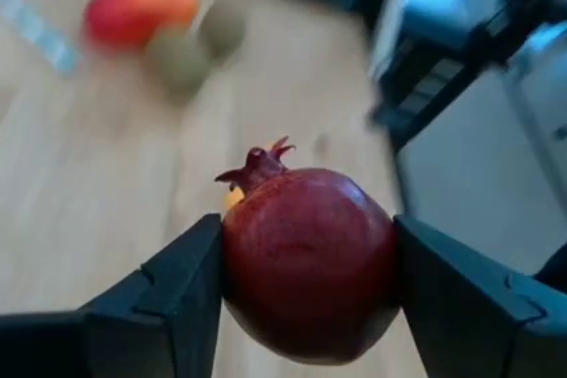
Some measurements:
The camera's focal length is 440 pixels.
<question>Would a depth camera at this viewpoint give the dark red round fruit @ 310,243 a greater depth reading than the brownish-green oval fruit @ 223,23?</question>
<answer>no</answer>
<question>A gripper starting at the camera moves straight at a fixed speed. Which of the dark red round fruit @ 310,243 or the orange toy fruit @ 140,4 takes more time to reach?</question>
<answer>the orange toy fruit</answer>
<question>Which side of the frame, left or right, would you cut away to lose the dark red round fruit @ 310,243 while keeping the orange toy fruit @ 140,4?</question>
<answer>right</answer>
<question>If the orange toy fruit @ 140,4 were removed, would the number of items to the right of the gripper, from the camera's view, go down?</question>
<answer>no</answer>
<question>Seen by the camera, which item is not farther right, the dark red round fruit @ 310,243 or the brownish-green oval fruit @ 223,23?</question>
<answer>the brownish-green oval fruit</answer>
